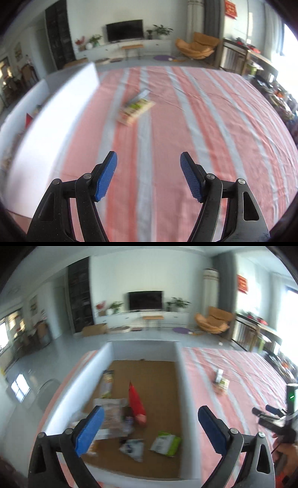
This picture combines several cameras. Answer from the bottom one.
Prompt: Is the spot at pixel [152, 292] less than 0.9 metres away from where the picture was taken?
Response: nope

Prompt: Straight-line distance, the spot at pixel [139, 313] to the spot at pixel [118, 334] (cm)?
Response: 71.7 centimetres

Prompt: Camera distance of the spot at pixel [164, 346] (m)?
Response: 0.453 metres

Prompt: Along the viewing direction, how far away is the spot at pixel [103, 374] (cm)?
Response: 39.3 centimetres

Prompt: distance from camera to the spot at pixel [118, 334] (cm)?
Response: 236.1 centimetres

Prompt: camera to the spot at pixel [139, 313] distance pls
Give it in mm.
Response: 2426 millimetres

